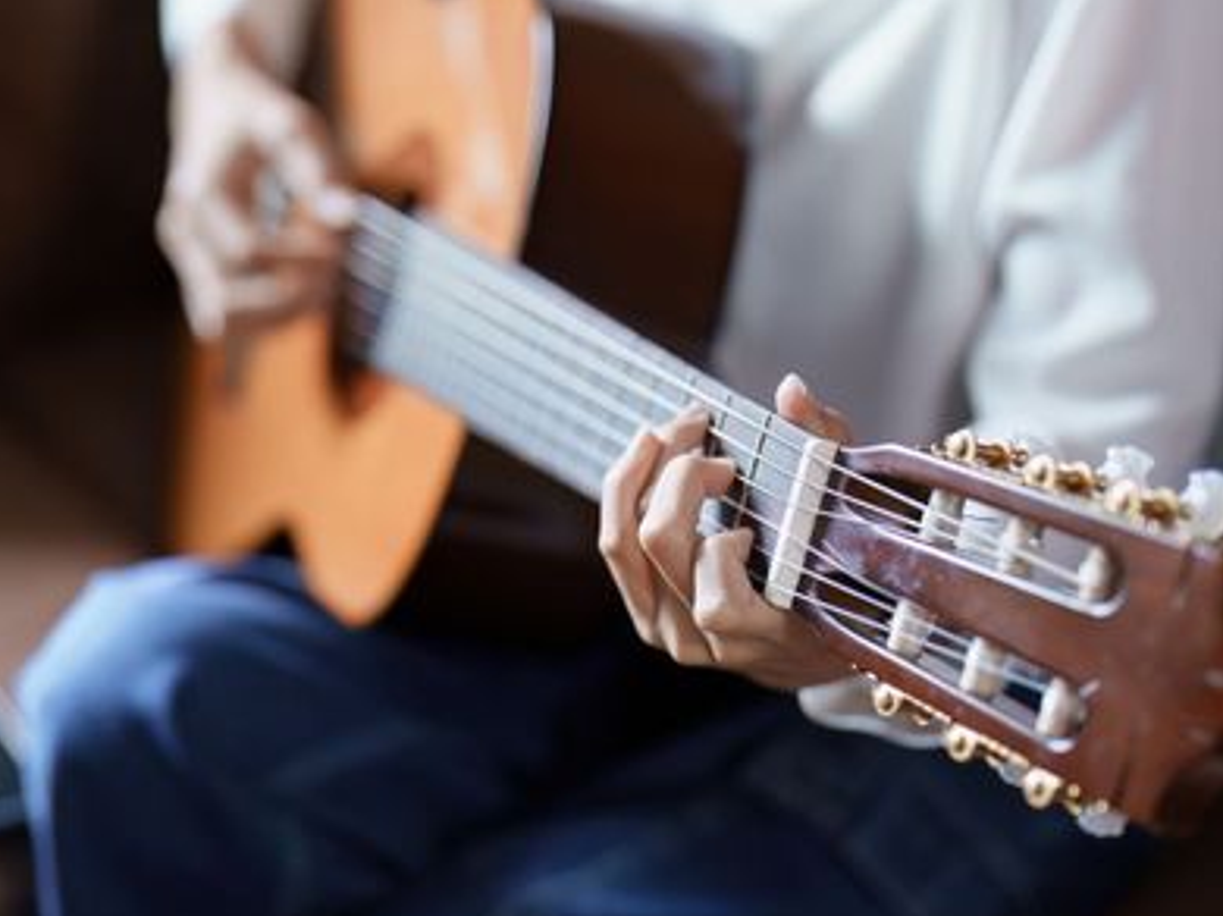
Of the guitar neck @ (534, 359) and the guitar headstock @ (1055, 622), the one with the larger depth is the guitar neck.
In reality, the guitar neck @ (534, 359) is 59 mm wide.
